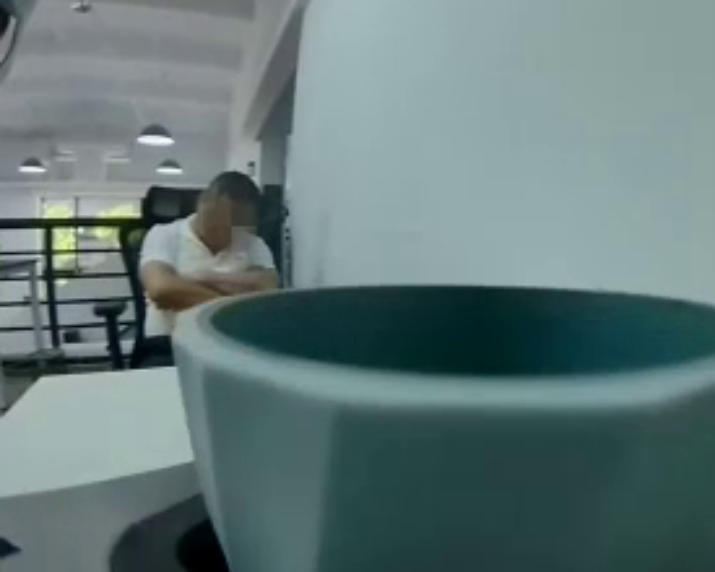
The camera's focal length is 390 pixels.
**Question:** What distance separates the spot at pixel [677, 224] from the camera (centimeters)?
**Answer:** 30.4 cm

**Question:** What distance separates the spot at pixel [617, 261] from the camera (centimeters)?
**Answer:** 38.3 cm

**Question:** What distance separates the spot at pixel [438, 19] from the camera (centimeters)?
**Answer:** 69.8 cm

